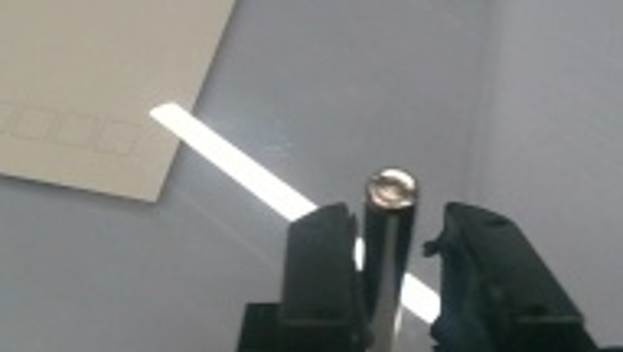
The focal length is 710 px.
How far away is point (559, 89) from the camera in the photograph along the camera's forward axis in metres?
0.18

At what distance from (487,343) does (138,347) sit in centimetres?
8.6

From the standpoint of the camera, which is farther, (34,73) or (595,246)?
(34,73)

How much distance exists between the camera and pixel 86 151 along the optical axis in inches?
6.55

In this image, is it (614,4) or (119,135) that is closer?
(119,135)

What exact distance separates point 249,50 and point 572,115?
3.24 inches

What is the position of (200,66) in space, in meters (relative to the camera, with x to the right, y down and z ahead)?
(-0.028, -0.027, 0.181)

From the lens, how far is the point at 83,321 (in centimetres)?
14.4

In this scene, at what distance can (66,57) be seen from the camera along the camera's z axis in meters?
0.18

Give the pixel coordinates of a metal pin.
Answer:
(386, 275)

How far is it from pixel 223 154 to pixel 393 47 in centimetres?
5.3

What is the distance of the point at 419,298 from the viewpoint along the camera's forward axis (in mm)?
138

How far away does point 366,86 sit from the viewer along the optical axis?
17.7 centimetres

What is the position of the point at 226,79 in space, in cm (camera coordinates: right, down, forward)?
(-2.1, -2.4, 17.9)

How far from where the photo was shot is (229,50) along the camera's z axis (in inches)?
7.26

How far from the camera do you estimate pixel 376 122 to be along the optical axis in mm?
171

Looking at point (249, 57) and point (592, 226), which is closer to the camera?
point (592, 226)

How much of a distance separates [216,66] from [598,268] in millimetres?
103
